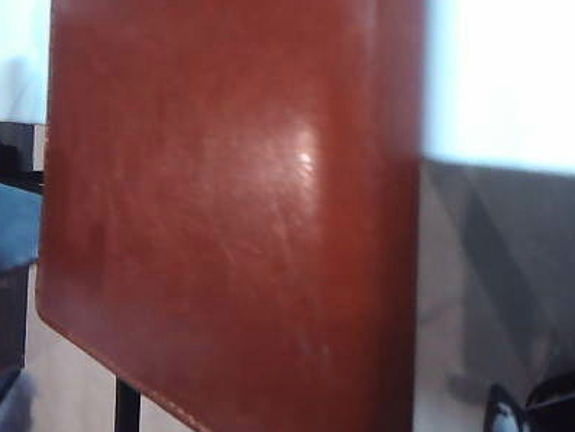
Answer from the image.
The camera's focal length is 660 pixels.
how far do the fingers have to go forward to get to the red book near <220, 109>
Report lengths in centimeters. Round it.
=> 6
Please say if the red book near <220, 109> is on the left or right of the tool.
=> left
